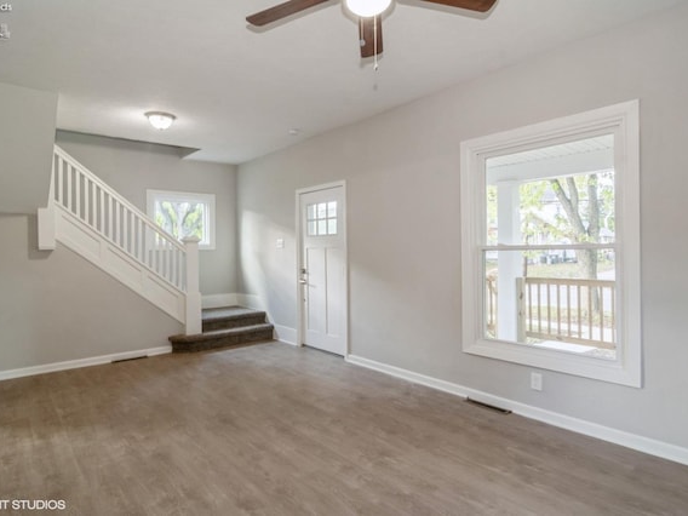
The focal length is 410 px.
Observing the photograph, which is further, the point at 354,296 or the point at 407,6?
the point at 354,296

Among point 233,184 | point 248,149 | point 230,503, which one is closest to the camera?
point 230,503

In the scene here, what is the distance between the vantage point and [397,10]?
2571mm

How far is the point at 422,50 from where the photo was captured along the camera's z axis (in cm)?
307

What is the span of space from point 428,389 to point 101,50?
3901 mm

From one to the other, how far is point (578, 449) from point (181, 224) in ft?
20.2

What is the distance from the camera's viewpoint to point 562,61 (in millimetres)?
2997

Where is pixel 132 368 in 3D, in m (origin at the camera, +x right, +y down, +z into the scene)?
(-2.44, 1.28, 4.77)

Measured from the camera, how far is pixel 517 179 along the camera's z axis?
3660mm

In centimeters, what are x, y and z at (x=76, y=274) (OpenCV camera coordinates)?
(-311, 19, 483)

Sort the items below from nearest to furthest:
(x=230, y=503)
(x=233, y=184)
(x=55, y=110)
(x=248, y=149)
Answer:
(x=230, y=503) → (x=55, y=110) → (x=248, y=149) → (x=233, y=184)

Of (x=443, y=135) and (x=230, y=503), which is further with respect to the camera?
(x=443, y=135)

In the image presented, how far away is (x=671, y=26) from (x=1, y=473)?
4.98 metres

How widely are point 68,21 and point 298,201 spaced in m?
3.35

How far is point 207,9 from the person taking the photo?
8.37 feet

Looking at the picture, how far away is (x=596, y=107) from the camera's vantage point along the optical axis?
282 cm

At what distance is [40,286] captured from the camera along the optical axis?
462 centimetres

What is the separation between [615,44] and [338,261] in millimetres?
3388

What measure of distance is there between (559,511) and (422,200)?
2711 mm

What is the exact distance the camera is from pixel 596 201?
9.84ft

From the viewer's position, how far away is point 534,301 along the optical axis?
4.29 m

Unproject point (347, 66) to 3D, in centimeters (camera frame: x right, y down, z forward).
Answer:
(3, -157, 334)

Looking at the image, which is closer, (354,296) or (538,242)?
(538,242)
